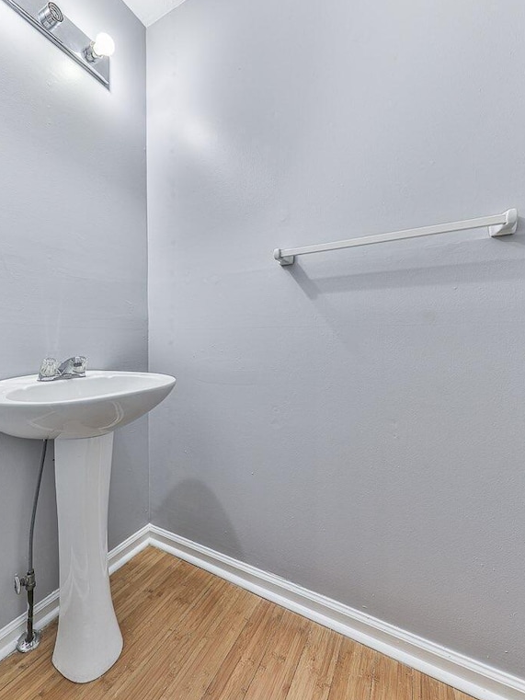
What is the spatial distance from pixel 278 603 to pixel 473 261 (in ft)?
4.12

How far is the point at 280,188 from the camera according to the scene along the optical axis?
115 cm

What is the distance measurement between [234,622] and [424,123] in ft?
5.28

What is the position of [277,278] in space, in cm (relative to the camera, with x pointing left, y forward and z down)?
(-5, 116, -24)

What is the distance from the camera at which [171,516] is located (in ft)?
4.69

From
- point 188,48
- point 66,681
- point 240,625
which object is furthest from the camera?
point 188,48

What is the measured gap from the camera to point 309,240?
1.11m

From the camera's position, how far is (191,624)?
108 cm

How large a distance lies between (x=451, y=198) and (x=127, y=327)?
1.18 meters

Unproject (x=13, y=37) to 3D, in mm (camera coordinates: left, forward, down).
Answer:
(720, 979, -900)

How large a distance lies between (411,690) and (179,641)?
26.4 inches

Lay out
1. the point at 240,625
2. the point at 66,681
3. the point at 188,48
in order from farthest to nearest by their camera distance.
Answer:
the point at 188,48 → the point at 240,625 → the point at 66,681

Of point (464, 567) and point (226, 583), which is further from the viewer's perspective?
point (226, 583)

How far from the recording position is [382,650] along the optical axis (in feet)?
3.29

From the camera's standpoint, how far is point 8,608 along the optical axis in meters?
0.95

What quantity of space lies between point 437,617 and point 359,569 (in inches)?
8.9

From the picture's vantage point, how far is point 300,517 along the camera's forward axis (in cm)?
114

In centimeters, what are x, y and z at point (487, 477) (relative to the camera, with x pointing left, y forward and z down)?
(-58, 89, 33)

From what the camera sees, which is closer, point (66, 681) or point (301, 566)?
point (66, 681)

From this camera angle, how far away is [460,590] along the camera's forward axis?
3.00ft

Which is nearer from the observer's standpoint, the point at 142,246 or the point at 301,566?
the point at 301,566

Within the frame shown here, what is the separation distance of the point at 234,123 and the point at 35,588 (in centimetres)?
169

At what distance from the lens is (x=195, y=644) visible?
101 centimetres
